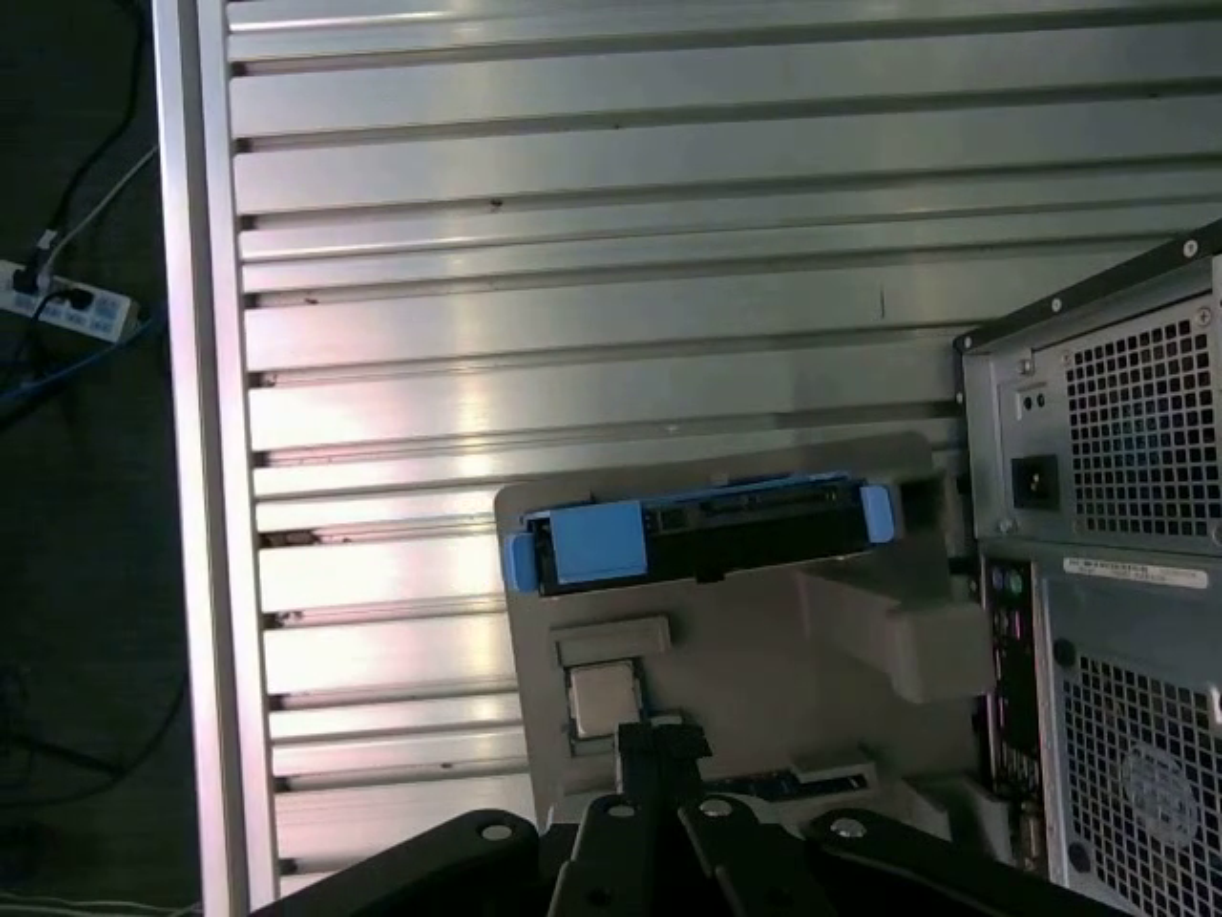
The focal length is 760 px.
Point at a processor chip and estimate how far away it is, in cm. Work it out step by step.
Location: (608, 698)
Endpoints: (599, 664), (609, 735)
Span in the image = sqrt((609 - 599)**2 + (735 - 664)**2) = 72 px
Physical span ~ 3.3 cm
Depth = focal length * physical span / span in the image = 760 * 3.3 / 72 = 34.8 cm
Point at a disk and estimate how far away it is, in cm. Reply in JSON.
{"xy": [697, 537], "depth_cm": 22.2}
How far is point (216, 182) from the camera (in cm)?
37.8
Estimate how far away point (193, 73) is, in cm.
38.2
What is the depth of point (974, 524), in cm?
37.4
